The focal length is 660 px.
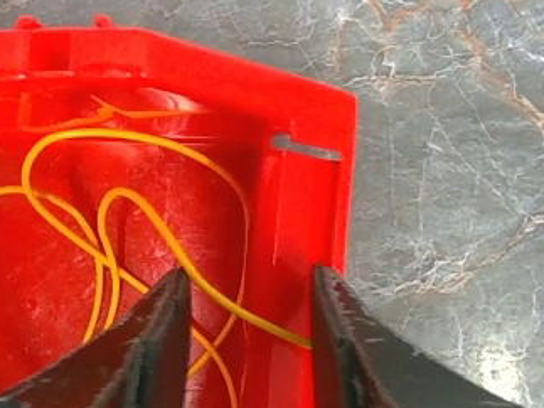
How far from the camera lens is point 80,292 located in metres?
0.19

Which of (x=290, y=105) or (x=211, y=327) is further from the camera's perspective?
(x=211, y=327)

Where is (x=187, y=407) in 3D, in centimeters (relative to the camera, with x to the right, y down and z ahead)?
(-2.4, 5.7, 18.5)

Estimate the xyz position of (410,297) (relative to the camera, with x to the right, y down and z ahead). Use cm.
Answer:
(3.9, 2.6, 18.7)

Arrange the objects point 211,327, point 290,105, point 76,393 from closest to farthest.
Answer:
1. point 76,393
2. point 290,105
3. point 211,327

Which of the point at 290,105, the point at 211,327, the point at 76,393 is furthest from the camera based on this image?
the point at 211,327

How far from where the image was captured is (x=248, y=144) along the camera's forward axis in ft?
0.58

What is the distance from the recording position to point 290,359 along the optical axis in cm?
14.8

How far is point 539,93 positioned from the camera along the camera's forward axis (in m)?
0.19

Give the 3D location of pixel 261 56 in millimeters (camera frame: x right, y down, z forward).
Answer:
(-3, -42, 190)

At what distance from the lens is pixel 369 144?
0.19 metres

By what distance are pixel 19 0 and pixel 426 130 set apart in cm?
12.6

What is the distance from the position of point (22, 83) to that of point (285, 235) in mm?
62

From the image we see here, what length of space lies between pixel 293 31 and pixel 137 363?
0.12 metres

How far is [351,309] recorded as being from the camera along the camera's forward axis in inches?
4.67

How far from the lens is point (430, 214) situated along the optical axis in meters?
0.19

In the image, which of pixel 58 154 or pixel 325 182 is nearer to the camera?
pixel 325 182

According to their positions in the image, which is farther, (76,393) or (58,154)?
(58,154)

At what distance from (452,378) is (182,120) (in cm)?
10.2

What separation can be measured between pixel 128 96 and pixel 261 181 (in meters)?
0.03

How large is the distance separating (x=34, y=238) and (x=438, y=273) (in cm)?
11.6

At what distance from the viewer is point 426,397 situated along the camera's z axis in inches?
3.12

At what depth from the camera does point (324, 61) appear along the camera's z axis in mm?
189
